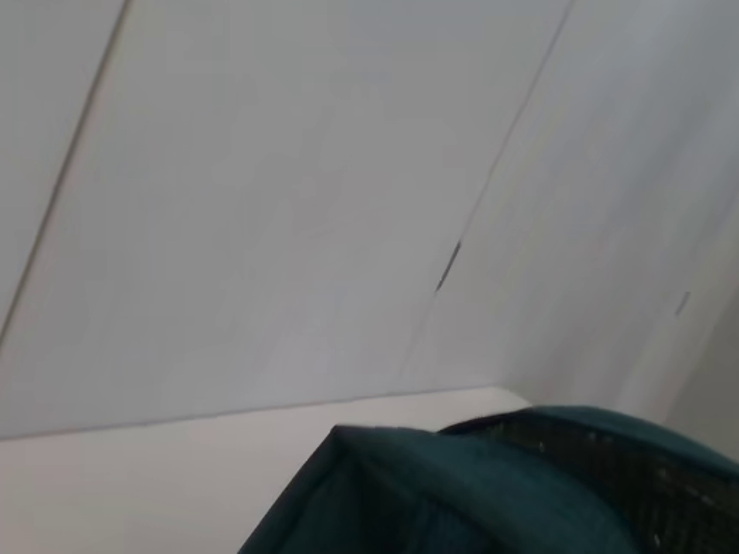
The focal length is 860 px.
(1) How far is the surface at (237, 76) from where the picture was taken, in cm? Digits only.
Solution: 43.2
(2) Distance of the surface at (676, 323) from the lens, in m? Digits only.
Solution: 1.298
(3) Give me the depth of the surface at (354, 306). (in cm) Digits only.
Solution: 61.0
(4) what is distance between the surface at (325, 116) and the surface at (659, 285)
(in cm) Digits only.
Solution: 77.0
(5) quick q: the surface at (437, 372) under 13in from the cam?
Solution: no
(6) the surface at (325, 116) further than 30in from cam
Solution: no
